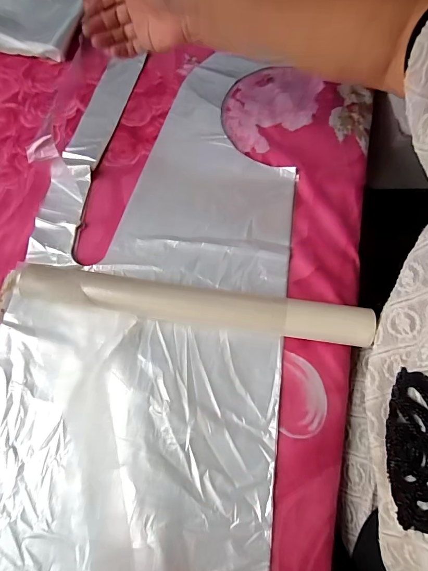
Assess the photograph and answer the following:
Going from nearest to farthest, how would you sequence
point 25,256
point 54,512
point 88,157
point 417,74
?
1. point 417,74
2. point 54,512
3. point 25,256
4. point 88,157

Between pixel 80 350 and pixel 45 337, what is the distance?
0.04 metres

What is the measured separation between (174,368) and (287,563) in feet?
0.64

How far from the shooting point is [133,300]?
1.135ft

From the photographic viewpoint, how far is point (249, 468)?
315mm

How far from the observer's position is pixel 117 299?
0.35m

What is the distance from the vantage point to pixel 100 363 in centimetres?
34.9

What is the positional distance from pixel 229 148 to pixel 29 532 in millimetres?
463

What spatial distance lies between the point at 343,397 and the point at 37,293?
1.104 ft

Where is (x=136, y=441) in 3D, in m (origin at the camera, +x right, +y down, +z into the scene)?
(-0.075, 0.150, 0.323)

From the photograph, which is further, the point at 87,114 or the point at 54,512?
the point at 87,114

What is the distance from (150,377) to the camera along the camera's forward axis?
346 millimetres

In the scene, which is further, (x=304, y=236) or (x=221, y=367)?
(x=304, y=236)

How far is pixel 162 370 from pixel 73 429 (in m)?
0.10

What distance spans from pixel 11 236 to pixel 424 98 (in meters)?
0.44

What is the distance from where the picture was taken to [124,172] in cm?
43.6

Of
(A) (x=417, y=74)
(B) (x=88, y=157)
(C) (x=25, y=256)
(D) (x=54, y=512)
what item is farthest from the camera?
(B) (x=88, y=157)

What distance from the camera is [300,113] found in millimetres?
461

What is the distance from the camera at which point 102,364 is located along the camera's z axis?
1.145ft

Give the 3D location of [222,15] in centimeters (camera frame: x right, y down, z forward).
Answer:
(0.8, -24.2, 30.2)

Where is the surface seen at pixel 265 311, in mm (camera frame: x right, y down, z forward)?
(53, 26, 341)

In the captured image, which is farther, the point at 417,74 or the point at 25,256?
the point at 25,256

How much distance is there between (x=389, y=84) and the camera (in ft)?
1.04
